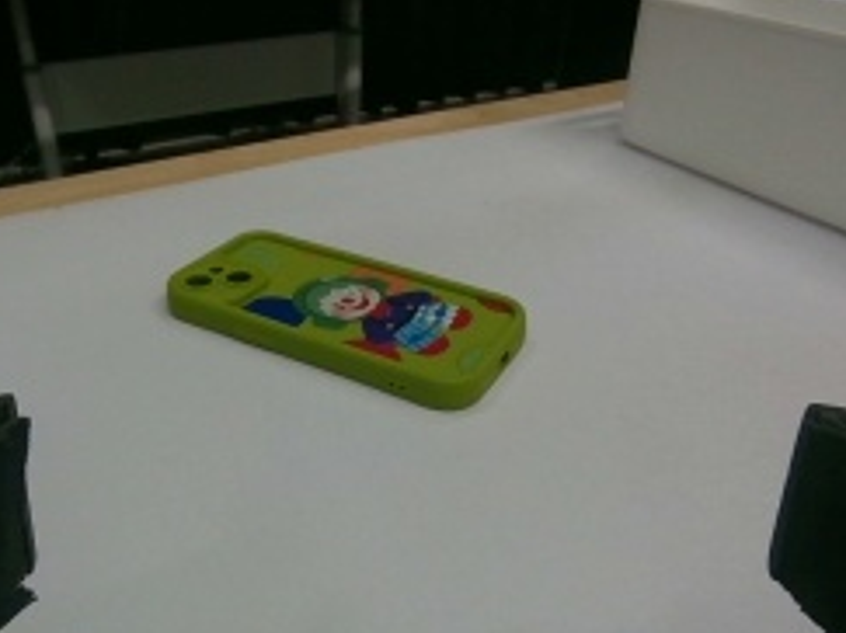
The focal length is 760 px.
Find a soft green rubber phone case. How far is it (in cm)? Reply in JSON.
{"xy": [409, 332], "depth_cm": 31.1}
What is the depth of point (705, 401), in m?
0.293
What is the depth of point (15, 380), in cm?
30.1
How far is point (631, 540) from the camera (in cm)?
23.8
